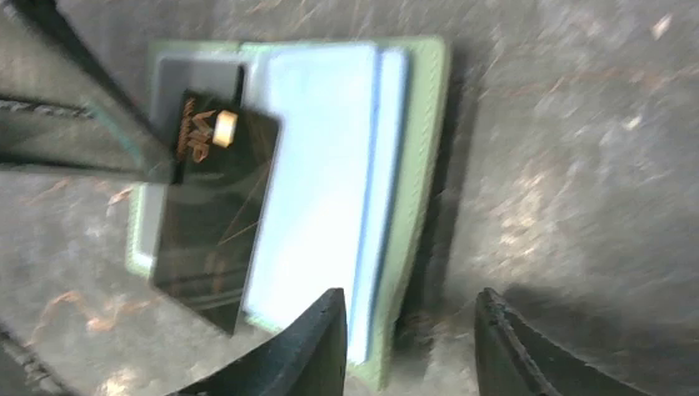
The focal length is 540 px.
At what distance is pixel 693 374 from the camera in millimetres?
116

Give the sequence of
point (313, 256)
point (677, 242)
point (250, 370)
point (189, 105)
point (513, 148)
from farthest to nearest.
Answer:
point (189, 105), point (313, 256), point (513, 148), point (677, 242), point (250, 370)

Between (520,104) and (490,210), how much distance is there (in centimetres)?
3.1

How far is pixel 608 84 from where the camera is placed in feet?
0.438

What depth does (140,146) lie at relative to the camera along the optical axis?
0.728 ft

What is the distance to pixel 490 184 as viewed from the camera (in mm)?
152

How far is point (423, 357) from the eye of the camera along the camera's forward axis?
0.163m

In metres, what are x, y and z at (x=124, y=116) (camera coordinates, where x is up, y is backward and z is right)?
(0.030, -0.219, -0.084)

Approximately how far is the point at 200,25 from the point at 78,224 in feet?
0.427

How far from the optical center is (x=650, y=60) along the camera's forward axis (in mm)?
127

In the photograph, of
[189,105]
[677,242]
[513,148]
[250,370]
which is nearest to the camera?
[250,370]

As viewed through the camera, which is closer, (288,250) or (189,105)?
(288,250)

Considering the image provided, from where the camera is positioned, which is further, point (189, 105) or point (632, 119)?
point (189, 105)

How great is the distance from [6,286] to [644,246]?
362mm

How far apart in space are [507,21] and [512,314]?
0.084 metres

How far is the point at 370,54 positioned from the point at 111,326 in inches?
7.75

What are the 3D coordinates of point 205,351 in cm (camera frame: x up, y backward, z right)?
(-6.4, -22.9, -5.9)

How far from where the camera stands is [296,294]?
0.608 ft

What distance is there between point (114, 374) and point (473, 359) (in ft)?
0.643

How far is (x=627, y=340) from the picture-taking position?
12.6 centimetres

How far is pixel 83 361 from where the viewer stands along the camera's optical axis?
0.958ft

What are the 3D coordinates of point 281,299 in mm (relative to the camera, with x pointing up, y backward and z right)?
(-36, -191, -23)
